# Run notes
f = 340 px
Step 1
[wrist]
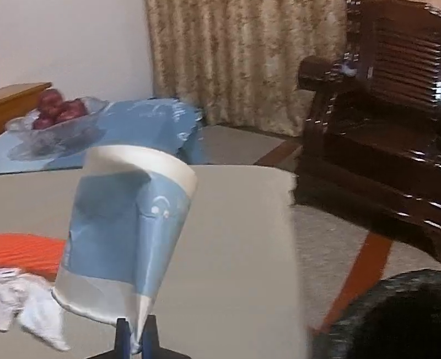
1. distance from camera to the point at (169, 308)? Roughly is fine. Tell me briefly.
Around 34 cm.
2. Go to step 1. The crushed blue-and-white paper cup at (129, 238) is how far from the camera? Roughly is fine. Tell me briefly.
Somewhere near 12 cm.
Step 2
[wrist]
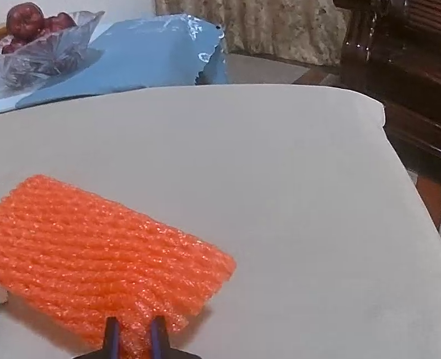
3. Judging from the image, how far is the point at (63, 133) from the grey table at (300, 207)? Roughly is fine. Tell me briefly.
Around 27 cm.
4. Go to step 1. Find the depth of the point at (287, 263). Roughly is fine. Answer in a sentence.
Its depth is about 41 cm.
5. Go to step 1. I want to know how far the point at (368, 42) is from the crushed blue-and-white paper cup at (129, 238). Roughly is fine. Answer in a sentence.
I'd say 189 cm.
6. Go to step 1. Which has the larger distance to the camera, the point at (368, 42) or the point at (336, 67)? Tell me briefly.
The point at (368, 42), by depth.
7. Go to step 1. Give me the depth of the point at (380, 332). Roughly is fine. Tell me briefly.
32 cm from the camera.
